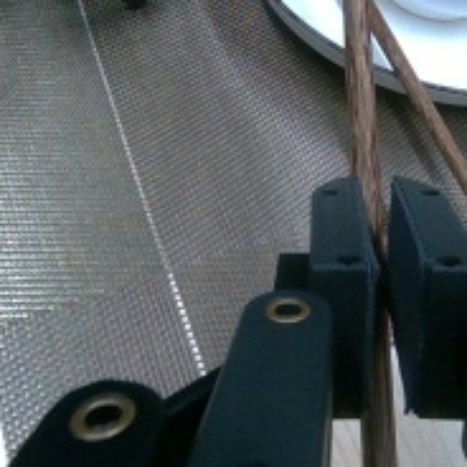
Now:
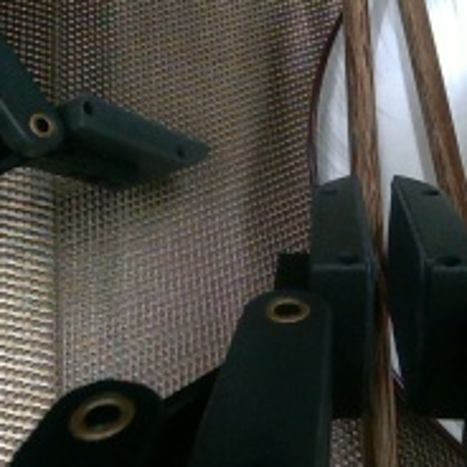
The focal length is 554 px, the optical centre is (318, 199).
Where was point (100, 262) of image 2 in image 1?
[123, 53]
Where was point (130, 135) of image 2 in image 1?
out of view
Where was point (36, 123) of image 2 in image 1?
out of view
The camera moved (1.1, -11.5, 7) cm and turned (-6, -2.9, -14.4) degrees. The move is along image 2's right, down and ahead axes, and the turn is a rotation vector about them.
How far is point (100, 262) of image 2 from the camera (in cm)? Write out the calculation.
In image 1: (123, 53)
Lens distortion: small
Without the rotation = (123, 53) rotated by (6, 2.9, 14.4) degrees = (197, -50)
Disparity in y = -50 - 262 = -312 px
Pixels from centre = -50 - 199 = -249 px
Depth = (focal length × move down - pixels from centre × move ahead) / disparity = (554 × (-11.5) - (-249) × 7) / (-312) = (-6371 - (-1743)) / (-312) = -4628 / (-312) = 14.8 cm
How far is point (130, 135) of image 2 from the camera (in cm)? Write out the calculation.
In image 1: out of view, so can't triangulate
Depth by eye ≈ 12.4 cm
